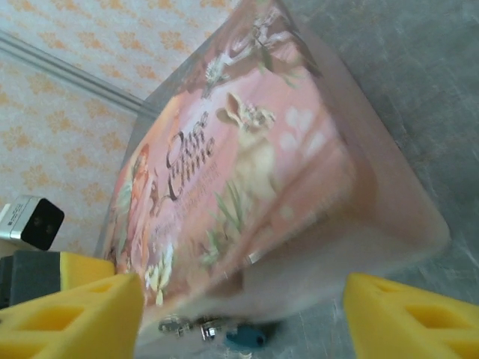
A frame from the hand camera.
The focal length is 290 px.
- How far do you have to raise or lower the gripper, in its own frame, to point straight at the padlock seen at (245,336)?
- 3.7 inches down
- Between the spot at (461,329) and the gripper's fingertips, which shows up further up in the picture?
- the gripper's fingertips
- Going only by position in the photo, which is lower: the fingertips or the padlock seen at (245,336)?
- the padlock seen at (245,336)
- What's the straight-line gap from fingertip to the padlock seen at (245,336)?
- 4.2 inches
